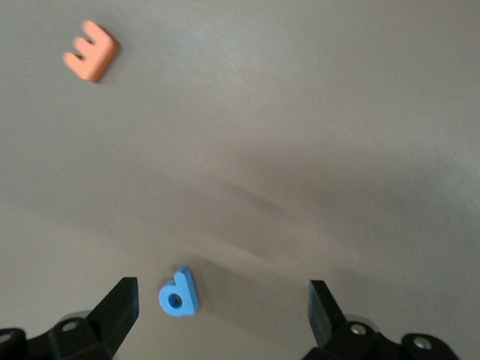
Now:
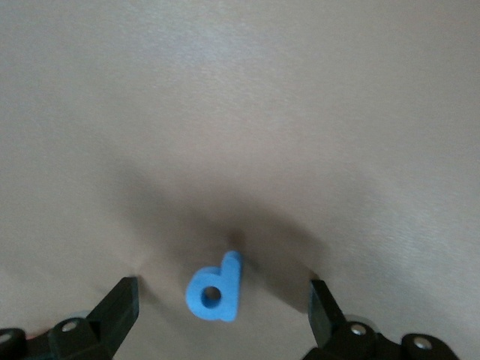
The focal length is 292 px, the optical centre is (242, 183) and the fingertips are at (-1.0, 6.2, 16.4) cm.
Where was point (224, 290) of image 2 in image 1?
[182, 295]
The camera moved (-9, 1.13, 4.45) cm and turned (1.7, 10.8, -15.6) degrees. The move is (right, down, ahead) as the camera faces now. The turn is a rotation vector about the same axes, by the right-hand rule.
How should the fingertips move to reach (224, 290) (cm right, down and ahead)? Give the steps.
In image 1: (182, 295)
Lens distortion: small
Without the rotation = (182, 295) rotated by (-1.7, -10.8, 15.6) degrees = (89, 283)
Shift in x = 89 − 224 = -135 px
Pixels from centre = 89 − 242 = -153 px
Depth = (focal length × move right − pixels from centre × move ahead) ÷ shift = (292 × (-9) − (-153) × 4.45) ÷ (-135) = (-2628 − (-680.85)) ÷ (-135) = -1947.15 ÷ (-135) = 14.4 cm
Right of the camera = (x − centre x) × depth ÷ focal length = (224 − 242) × 14.4 ÷ 292 = -0.9 cm
Down from the camera = (y − centre y) × depth ÷ focal length = (290 − 183) × 14.4 ÷ 292 = 5.3 cm
From the fingertips = (right, down, depth) − fingertips = (-0.9, 5.3, 14.4) − (-1.0, 6.2, 16.4) = (0.1, -0.9, -2.0) cm
Between the fingers? maybe
